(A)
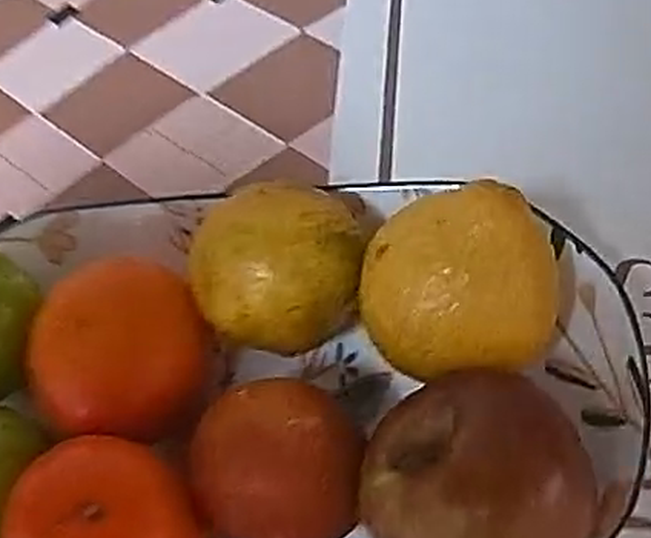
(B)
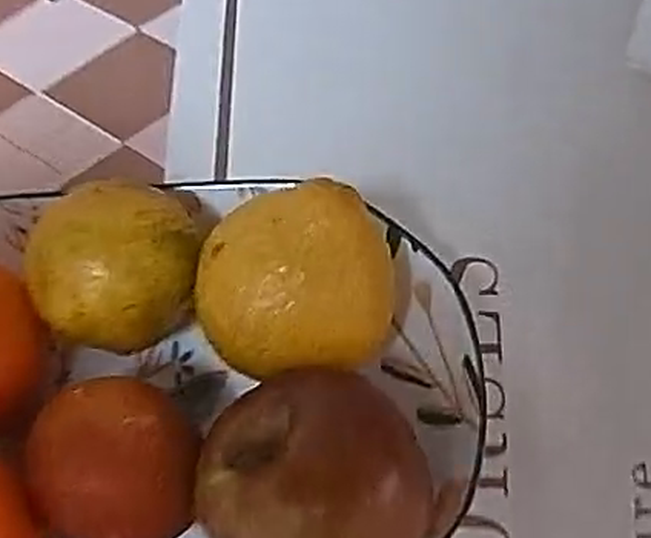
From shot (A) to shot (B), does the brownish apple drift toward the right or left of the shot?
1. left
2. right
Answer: 1
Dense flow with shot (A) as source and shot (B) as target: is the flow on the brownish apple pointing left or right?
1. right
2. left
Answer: 2
